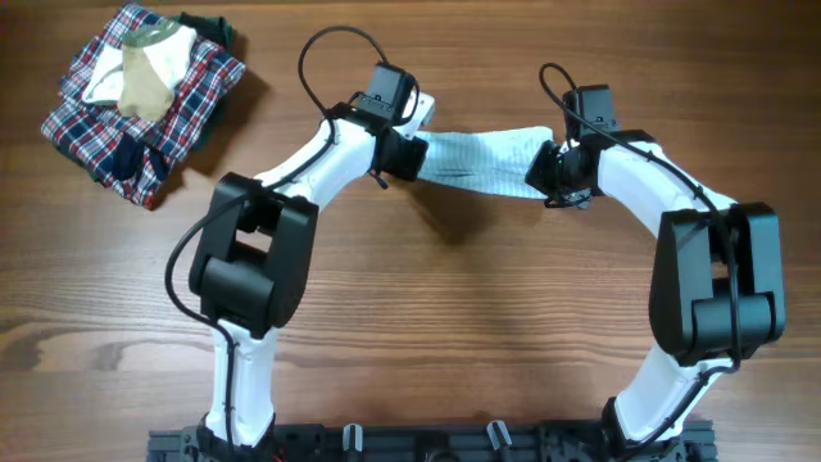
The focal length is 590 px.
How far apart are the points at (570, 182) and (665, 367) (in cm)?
31.3
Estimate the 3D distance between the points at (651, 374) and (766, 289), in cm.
15.9
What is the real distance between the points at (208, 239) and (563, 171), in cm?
49.6
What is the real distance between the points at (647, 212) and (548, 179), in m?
0.285
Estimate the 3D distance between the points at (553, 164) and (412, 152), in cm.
20.7
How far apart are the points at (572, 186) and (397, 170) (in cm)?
25.3
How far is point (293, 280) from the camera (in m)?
0.526
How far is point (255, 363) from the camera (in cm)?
59.0
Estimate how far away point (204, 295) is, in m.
0.541
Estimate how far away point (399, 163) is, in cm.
85.7
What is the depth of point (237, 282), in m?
0.527
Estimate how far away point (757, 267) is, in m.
0.485
